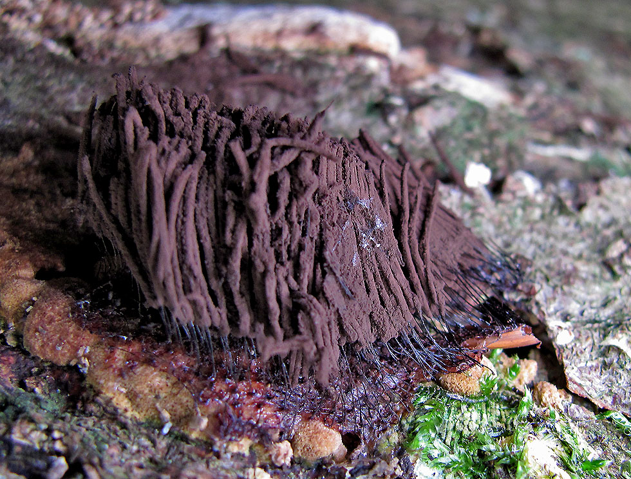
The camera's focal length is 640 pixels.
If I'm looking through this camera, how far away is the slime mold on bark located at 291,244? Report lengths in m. 0.048 meters or so.
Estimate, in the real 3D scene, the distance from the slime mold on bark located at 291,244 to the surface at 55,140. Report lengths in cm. About 3.0 centimeters apart.
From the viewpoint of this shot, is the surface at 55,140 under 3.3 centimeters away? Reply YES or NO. NO
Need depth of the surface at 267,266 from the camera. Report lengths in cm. 4.7 centimeters.
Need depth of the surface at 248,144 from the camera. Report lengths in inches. Depth: 1.9 inches.
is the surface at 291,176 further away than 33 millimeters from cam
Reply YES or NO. YES
